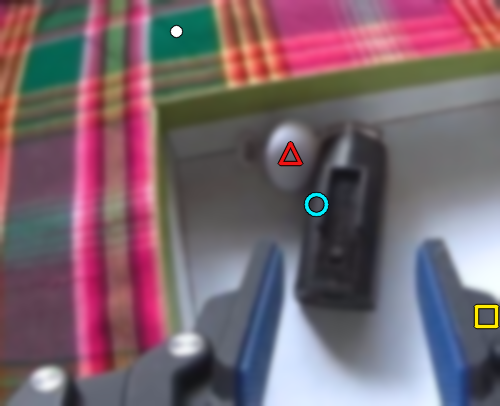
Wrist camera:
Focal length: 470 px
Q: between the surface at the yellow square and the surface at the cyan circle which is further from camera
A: The surface at the cyan circle.
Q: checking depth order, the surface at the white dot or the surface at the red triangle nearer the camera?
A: The surface at the red triangle.
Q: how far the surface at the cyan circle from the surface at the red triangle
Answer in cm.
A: 2.1 centimetres.
